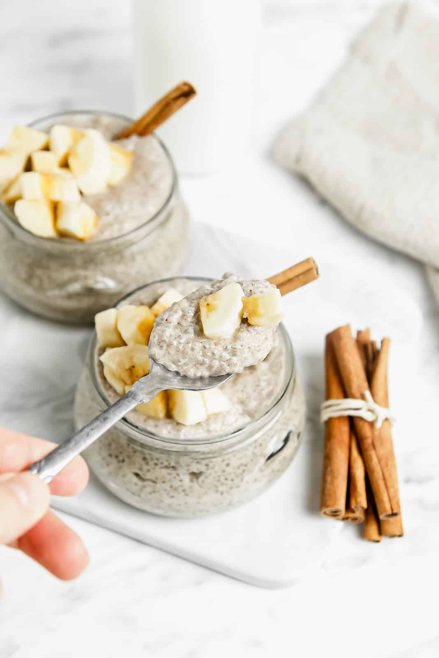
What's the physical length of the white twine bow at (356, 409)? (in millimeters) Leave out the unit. 28
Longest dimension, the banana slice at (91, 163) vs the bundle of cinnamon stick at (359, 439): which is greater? bundle of cinnamon stick
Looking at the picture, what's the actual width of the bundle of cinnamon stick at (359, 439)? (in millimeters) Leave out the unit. 27
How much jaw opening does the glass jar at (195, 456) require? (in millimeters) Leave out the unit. 91
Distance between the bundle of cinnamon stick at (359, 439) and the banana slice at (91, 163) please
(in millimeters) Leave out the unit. 160
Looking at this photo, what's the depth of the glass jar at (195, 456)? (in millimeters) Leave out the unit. 432
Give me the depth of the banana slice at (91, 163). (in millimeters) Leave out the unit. 489
